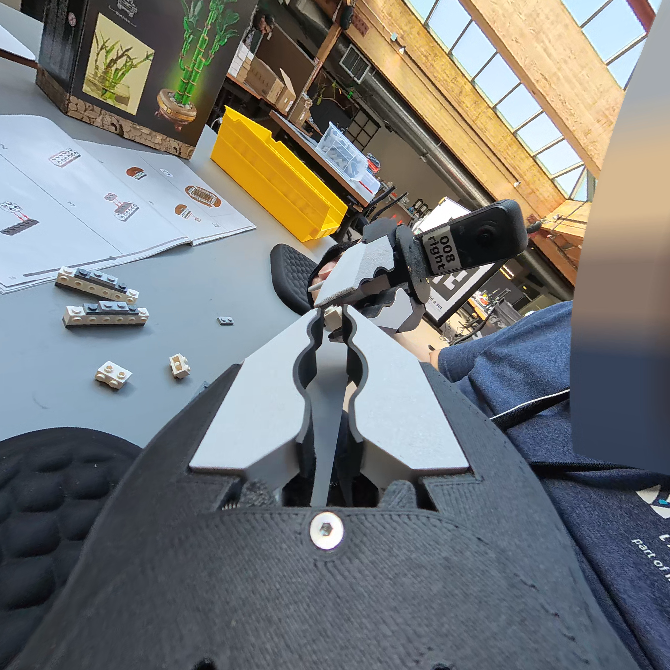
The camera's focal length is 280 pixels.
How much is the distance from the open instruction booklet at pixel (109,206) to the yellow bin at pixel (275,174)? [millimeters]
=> Roughly 378 mm in a straight line.
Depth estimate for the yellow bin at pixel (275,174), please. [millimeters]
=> 585 mm from the camera.
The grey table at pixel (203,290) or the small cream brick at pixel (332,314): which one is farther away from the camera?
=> The grey table is more distant.
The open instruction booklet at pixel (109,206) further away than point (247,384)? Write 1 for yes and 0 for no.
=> 1
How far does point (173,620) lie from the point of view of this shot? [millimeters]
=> 41 mm, roughly.
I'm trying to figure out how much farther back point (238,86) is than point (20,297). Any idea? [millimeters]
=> by 2911 mm
